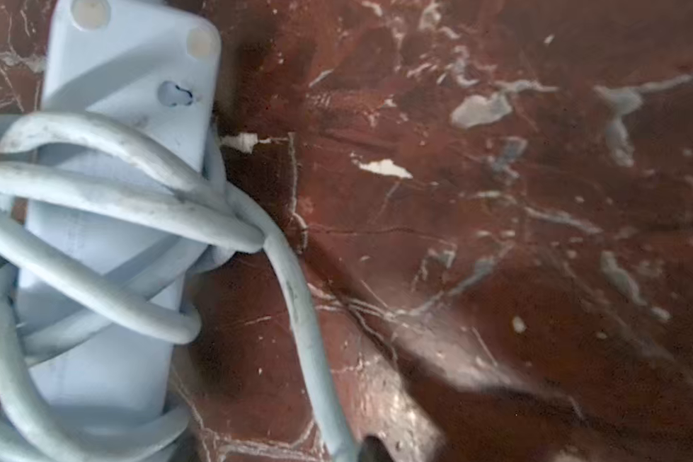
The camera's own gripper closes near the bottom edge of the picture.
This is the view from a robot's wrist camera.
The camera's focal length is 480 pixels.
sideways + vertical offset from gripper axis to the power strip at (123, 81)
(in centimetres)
4.0 centimetres left / 5.6 centimetres up
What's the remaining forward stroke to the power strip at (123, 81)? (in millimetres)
~57 millimetres
